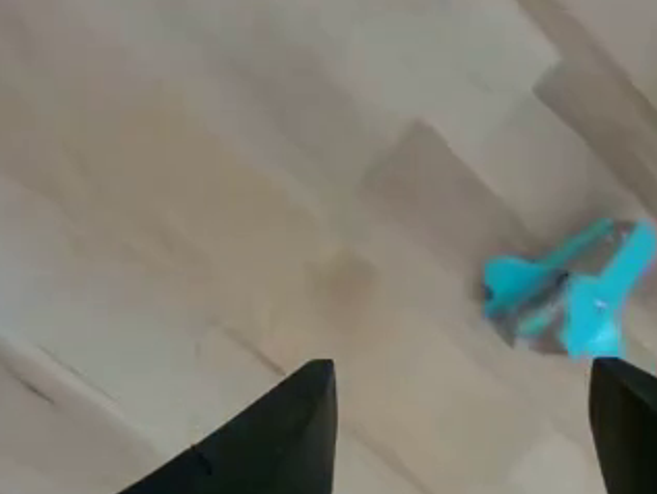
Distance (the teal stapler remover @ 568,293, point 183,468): 14.6 centimetres
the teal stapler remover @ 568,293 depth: 18.9 centimetres
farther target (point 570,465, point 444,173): point 570,465
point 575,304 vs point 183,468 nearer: point 183,468
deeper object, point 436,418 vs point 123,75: point 436,418
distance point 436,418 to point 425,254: 6.2 centimetres
